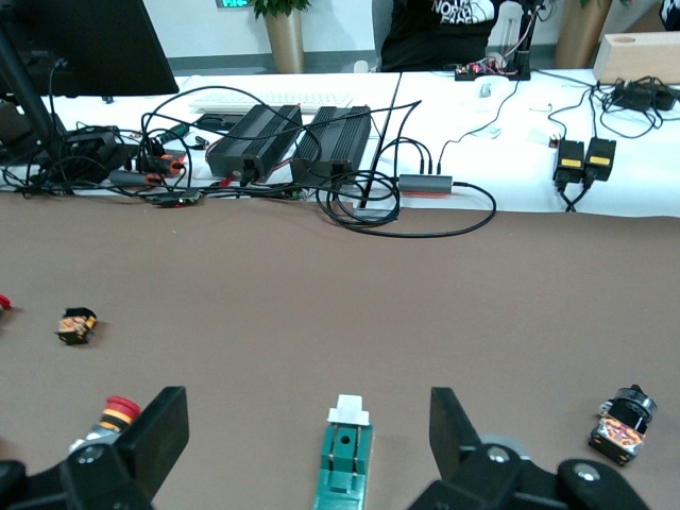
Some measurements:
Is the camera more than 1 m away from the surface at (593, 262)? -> No.
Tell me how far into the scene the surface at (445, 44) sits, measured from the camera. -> Roughly 149.7 cm.
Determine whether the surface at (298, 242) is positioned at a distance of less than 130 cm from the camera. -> Yes.
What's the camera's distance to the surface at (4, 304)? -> Roughly 60.4 cm.
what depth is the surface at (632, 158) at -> Roughly 77.7 cm.
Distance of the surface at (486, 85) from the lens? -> Roughly 100.9 cm.
